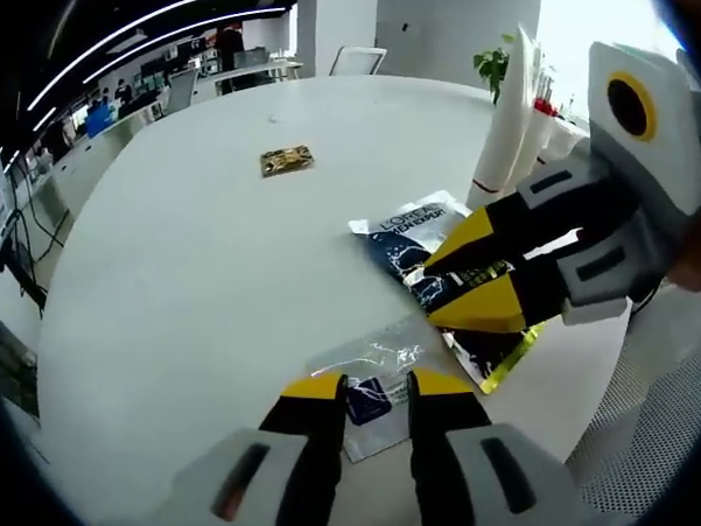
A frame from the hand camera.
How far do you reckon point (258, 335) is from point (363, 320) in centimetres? Close to 6.6 cm.
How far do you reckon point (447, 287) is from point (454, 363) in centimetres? Close to 5.3 cm.
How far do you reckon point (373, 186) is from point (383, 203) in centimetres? Close to 3.1 cm.
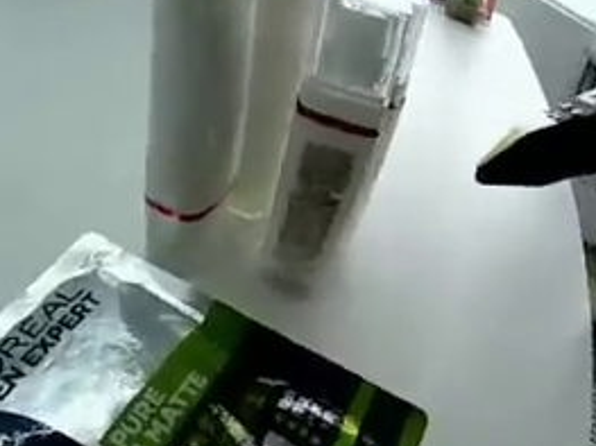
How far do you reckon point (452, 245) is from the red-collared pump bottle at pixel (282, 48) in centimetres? Close to 15.0 cm.
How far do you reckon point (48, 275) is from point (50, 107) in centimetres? Close to 15.3 cm.
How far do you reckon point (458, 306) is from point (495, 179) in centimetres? Close to 6.5 cm.
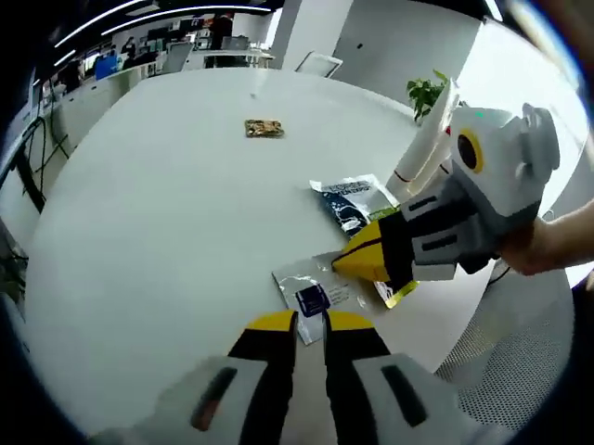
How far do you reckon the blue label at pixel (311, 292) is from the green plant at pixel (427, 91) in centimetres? Close to 104.3 cm.
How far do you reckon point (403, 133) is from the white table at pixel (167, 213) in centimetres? Close to 66.4 cm.
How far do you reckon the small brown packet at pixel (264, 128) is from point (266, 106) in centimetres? Close to 12.9 cm.
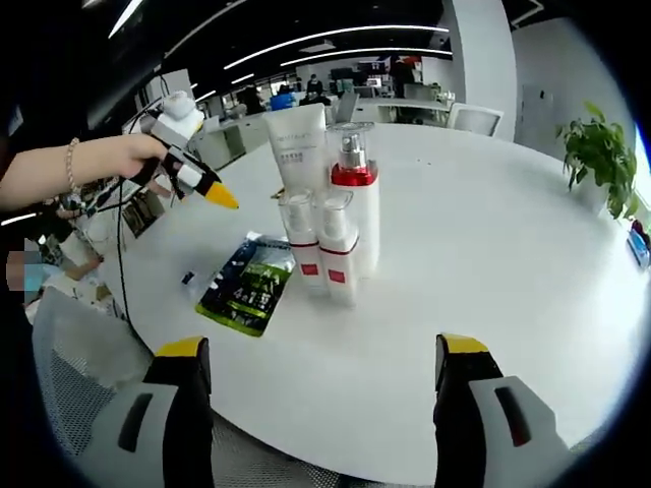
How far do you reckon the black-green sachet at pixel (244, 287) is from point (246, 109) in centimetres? Close to 447.4 cm.
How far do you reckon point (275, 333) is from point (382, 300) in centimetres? Close to 12.0 cm.
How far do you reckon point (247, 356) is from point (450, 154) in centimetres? Close to 69.3 cm.
